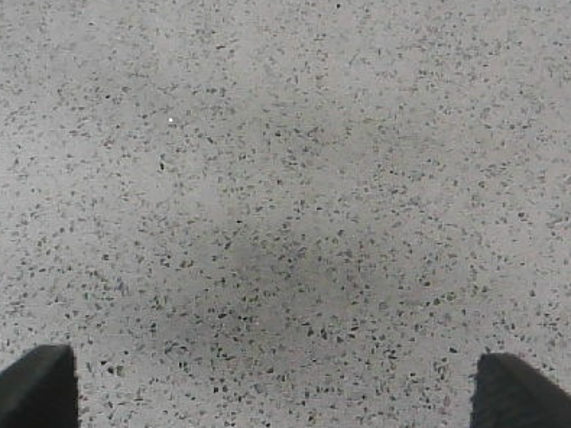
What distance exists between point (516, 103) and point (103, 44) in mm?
199

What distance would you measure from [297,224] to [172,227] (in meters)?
0.054

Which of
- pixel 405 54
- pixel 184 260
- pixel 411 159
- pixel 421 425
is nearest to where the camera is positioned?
pixel 421 425

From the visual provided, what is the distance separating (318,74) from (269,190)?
6.6cm

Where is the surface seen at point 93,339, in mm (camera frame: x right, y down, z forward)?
(-78, 50, 286)

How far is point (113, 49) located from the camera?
1.140 ft

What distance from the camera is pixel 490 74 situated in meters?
0.342

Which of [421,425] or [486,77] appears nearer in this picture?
[421,425]

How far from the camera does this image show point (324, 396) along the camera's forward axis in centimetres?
27.6

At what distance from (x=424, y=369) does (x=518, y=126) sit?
0.124 m

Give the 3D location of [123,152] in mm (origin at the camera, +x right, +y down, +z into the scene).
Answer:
(-73, -28, 323)

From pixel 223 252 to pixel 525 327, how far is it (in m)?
0.127

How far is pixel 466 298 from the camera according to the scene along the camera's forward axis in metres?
0.294

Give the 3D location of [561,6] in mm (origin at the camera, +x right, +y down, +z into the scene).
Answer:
(137, -103, 359)

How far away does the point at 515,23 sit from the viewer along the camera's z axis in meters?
0.355

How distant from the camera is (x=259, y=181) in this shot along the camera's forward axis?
31.7cm

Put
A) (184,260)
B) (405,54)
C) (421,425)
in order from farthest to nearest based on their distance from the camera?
(405,54)
(184,260)
(421,425)

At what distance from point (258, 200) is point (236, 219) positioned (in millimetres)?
13

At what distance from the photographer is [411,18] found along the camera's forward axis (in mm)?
356

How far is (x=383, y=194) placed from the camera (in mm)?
315

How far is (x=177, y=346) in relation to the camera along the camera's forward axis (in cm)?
28.5

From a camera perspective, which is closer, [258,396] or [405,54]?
[258,396]

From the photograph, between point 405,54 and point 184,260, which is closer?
point 184,260
